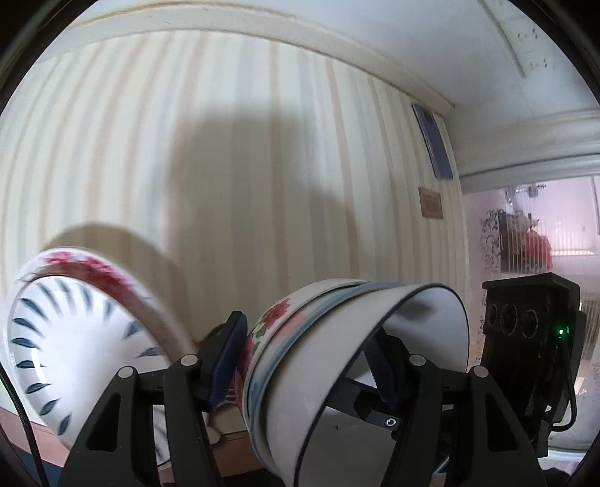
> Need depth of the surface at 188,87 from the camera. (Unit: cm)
about 17.3 cm
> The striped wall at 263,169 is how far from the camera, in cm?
about 21.5 cm
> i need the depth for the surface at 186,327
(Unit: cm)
about 17.8 cm
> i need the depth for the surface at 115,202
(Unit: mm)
about 148 mm
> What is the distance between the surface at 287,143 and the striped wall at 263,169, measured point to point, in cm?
about 4.4 cm
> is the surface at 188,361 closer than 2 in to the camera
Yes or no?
no
